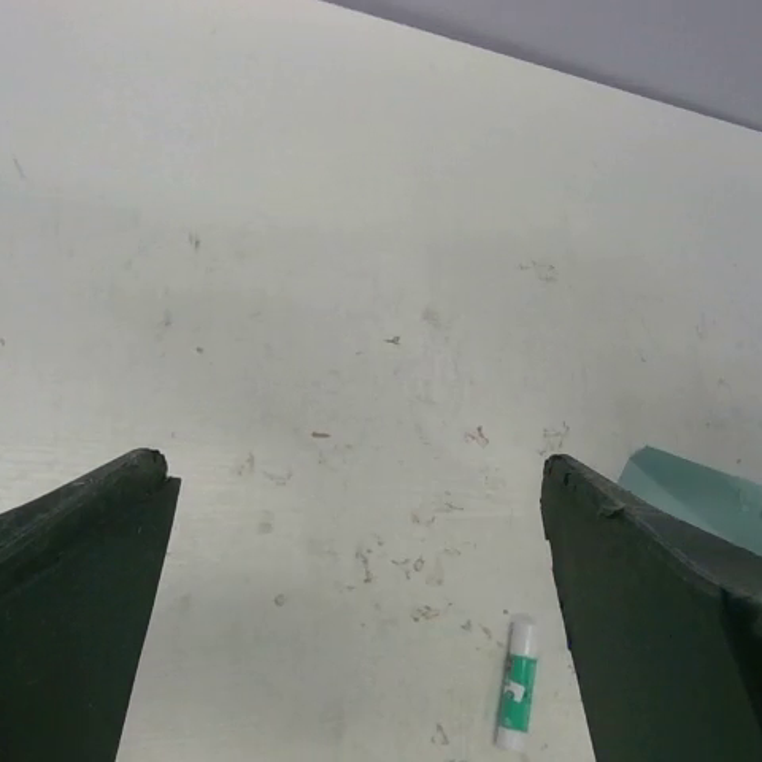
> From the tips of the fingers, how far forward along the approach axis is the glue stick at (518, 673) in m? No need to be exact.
0.07
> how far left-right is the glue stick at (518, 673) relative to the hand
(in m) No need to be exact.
0.10 to the right
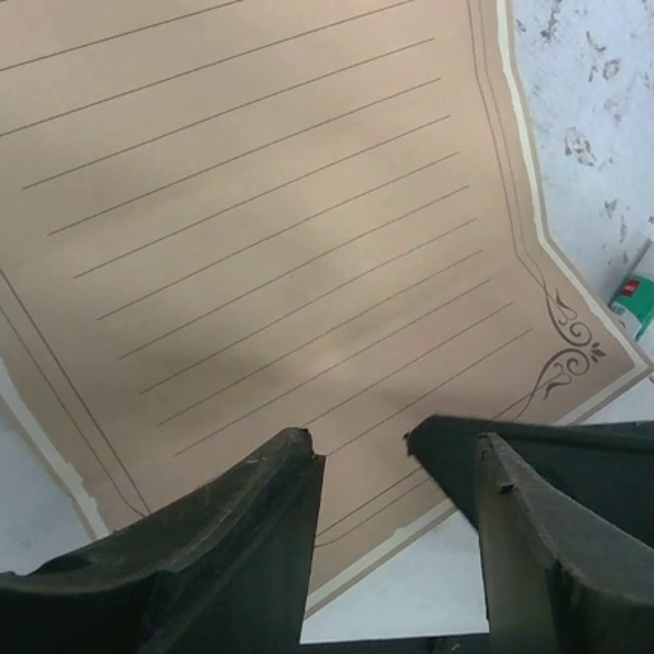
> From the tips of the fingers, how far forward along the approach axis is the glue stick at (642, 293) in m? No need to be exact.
0.13
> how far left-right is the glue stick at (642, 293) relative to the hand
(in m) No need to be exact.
0.11 to the right
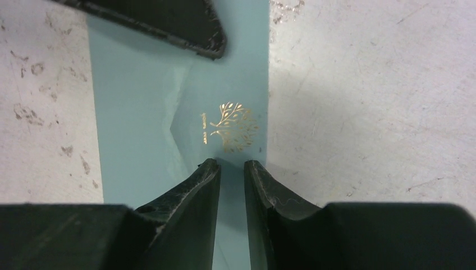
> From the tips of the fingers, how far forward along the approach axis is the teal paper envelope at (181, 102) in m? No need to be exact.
0.03
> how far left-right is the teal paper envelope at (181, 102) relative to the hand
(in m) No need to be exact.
0.03 to the left
